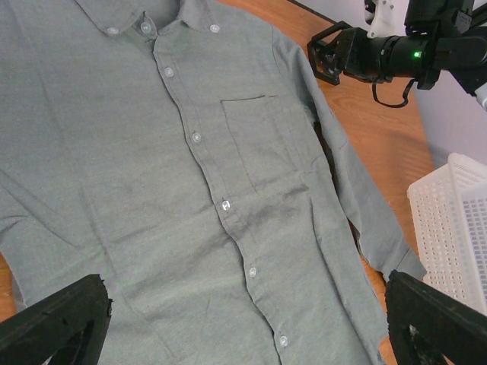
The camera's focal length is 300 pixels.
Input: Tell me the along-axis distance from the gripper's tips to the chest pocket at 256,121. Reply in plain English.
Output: Along the tool axis, the chest pocket at 256,121 sits beyond the tool tip by 34.5 cm.
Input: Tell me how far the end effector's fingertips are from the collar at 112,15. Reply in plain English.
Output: Right now, the collar at 112,15 is 34.2 cm from the gripper tips.
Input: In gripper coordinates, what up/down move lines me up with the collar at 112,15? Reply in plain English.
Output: The TCP, moving up or down in the gripper's own frame to center on the collar at 112,15, needs to go 10.3 cm up.
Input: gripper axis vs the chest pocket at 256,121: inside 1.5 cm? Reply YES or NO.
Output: NO.
